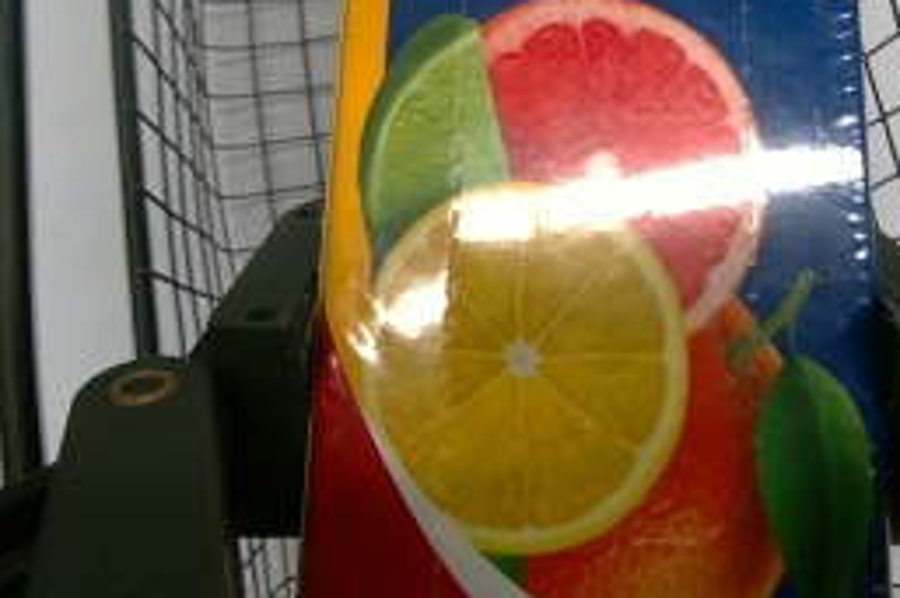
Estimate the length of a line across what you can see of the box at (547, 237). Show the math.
True span ≈ 5.4 cm
Endpoints: (327, 237), (870, 237)
Span in the image = 870 − 327 = 543 px
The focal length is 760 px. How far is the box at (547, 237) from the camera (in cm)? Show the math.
Distance from the camera = focal length × true span ÷ span in the image = 760 × 5.4 ÷ 543 = 7.6 cm
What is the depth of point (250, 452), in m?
0.075
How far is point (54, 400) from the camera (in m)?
0.199
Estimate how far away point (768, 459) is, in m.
0.070
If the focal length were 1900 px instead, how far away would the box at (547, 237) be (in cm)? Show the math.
Distance from the camera = focal length × true span ÷ span in the image = 1900 × 5.4 ÷ 543 = 18.9 cm
